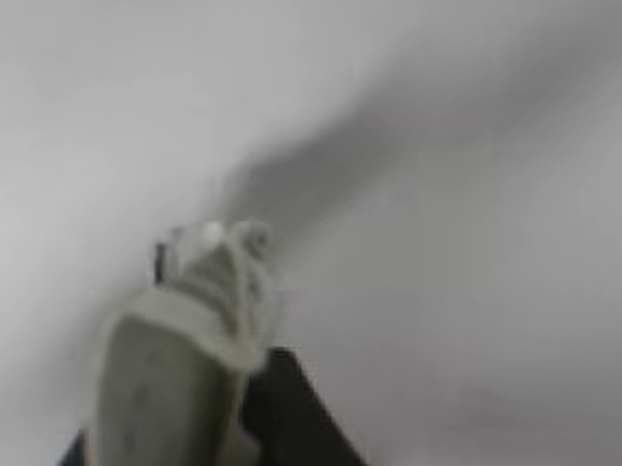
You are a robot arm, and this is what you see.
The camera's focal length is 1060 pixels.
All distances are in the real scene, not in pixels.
As the crow flies, point x=159, y=267 to point x=148, y=167 is 14 mm.
The distance between the lens and point x=568, y=209 is 133 mm.
The image puts point x=159, y=267 at a depth of 136 mm.
The camera sees point x=343, y=315 at a depth of 140 mm.
The segment joining point x=597, y=213 and point x=545, y=148 has a length of 11 mm.
Point x=597, y=213 sits 133 mm from the camera.
The vector from point x=343, y=315 to point x=601, y=256 has a length of 33 mm.
Along the camera's viewing axis, point x=601, y=256 is 136 mm out.
